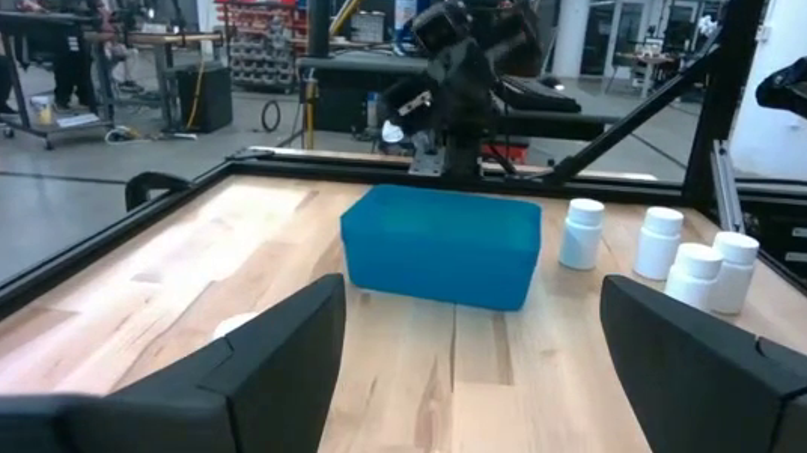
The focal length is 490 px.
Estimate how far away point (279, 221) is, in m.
0.628
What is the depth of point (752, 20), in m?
0.693
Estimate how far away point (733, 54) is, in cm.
71.5
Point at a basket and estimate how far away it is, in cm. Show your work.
Position in the image: (441, 243)
Endpoints: (340, 234), (537, 259)
Apparent size = sqrt((537 - 340)**2 + (259 - 234)**2) = 199 px
Real size ~ 18.5 cm
Distance from the camera = focal length * real size / apparent size = 490 * 18.5 / 199 = 45.6 cm
